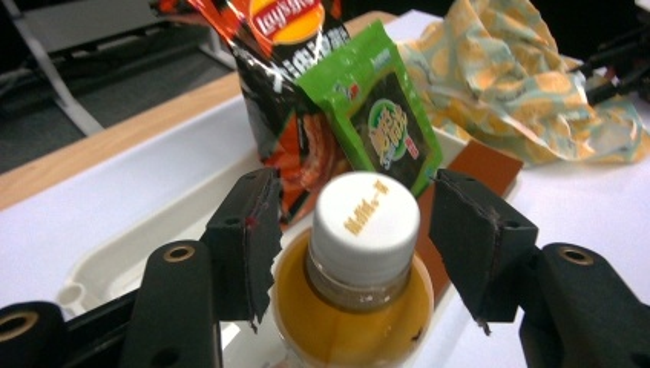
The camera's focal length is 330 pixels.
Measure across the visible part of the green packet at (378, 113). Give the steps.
Physical span: about 14.4 cm
Opposite edges: (337, 51), (427, 185)
Apparent span = sqrt((427 - 337)^2 + (185 - 51)^2) = 161 px
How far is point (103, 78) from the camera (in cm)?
165.5
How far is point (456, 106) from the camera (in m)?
0.342
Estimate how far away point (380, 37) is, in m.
0.286
